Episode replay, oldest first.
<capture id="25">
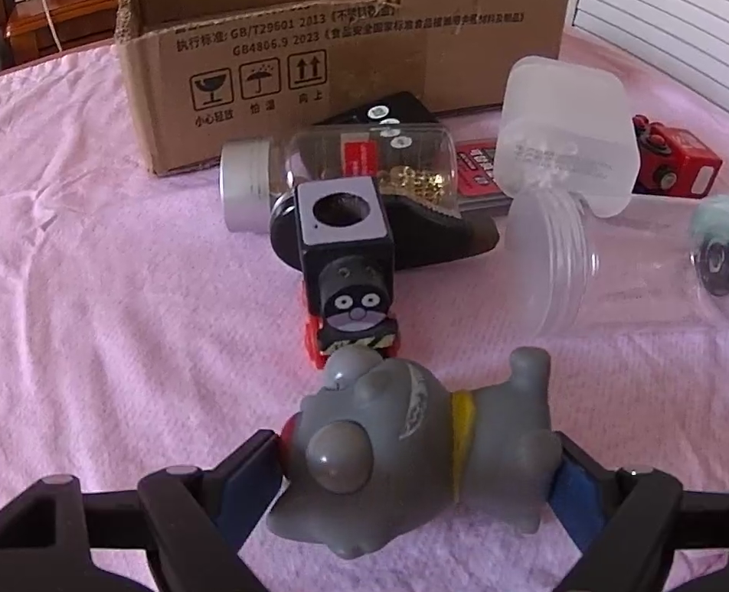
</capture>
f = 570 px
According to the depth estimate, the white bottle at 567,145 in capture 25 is 22.2 centimetres from the camera.
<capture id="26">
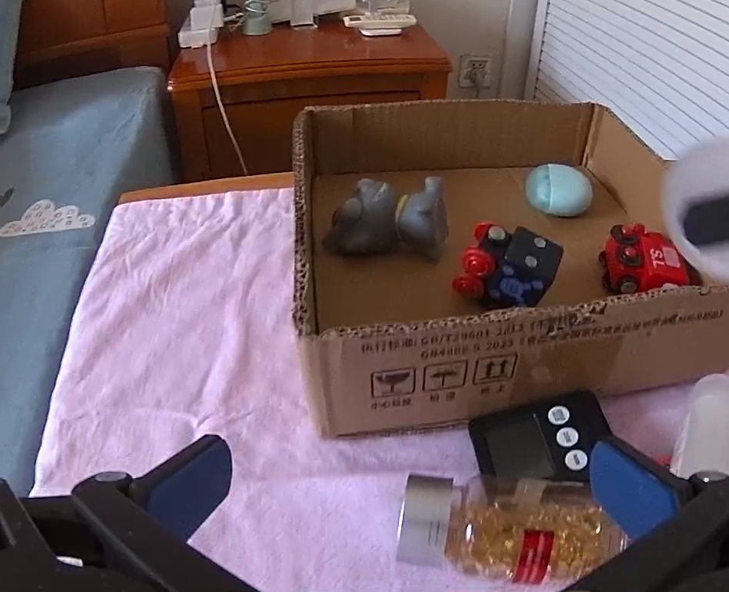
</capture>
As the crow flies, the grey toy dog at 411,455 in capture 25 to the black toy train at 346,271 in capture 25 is 6.2 centimetres.
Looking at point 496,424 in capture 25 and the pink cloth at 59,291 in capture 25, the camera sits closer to point 496,424 in capture 25.
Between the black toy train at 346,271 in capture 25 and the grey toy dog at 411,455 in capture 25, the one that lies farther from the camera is the black toy train.
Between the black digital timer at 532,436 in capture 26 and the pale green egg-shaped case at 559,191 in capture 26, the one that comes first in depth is the black digital timer.
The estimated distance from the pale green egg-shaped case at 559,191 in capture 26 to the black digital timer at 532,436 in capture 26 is 20.4 centimetres.
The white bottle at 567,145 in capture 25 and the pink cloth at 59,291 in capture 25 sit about 22.2 centimetres from each other.
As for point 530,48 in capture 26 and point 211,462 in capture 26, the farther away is point 530,48 in capture 26.
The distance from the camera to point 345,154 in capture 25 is 21.2 centimetres.
